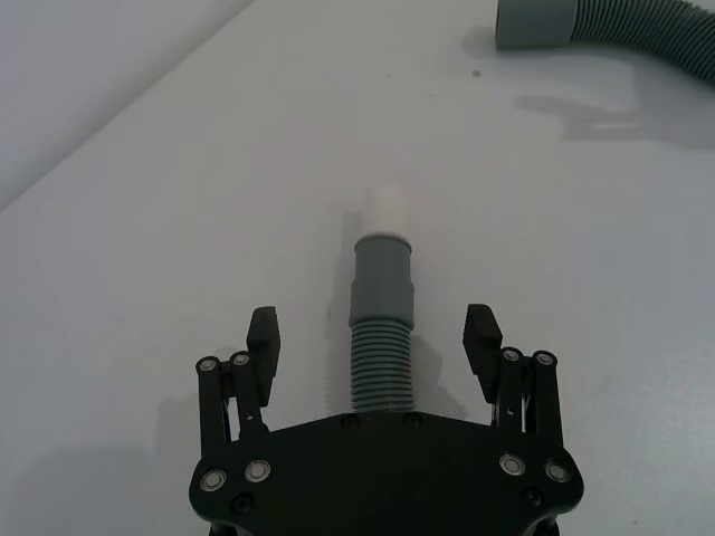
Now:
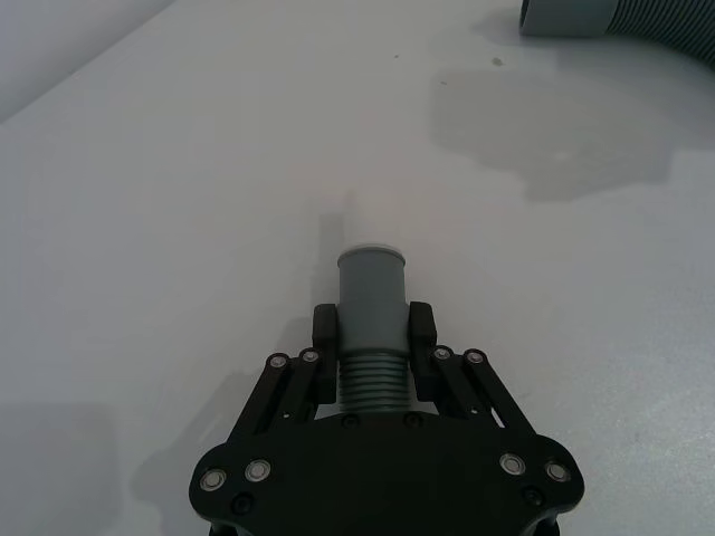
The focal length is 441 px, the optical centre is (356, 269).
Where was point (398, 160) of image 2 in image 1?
[395, 164]
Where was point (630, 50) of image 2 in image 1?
[598, 51]
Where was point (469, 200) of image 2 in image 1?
[457, 192]
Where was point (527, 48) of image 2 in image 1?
[504, 59]
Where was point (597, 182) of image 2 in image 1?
[570, 168]
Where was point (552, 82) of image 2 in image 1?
[527, 86]
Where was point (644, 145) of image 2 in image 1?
[612, 133]
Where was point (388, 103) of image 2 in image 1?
[384, 118]
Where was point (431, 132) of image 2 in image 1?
[422, 138]
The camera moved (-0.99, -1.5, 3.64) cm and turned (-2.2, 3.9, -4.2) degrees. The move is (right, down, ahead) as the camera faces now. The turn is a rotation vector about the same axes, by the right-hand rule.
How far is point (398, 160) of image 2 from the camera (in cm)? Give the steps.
In image 1: (395, 164)
Lens distortion: small
Corrected for the turn = (395, 164) rotated by (2.2, -3.9, 4.2) degrees = (373, 149)
Disparity in x = 373 - 398 = -25 px
Pixels from centre = 373 - 356 = 17 px
Depth = (focal length × move right - pixels from centre × move ahead) / disparity = (441 × (-0.99) - 17 × 3.64) / (-25) = (-436.59 - 61.88) / (-25) = -498.47 / (-25) = 19.9 cm
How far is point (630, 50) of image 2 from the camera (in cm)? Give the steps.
In image 1: (598, 51)
Lens distortion: small
Corrected for the turn = (598, 51) rotated by (2.2, -3.9, 4.2) degrees = (580, 55)
Disparity in x = 580 - 630 = -50 px
Pixels from centre = 580 - 356 = 224 px
Depth = (focal length × move right - pixels from centre × move ahead) / disparity = (441 × (-0.99) - 224 × 3.64) / (-50) = (-436.59 - 815.36) / (-50) = -1251.95 / (-50) = 25.0 cm
